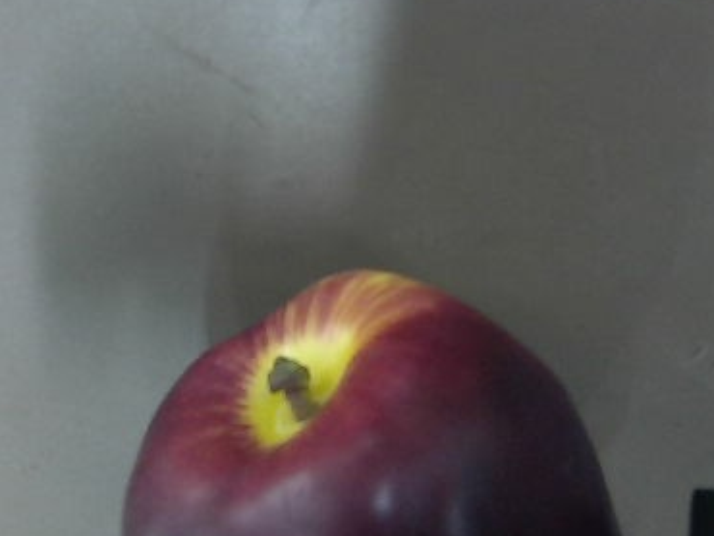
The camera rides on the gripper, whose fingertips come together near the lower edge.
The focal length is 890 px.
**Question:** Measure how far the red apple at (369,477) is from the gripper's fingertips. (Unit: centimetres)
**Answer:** 4.3 centimetres

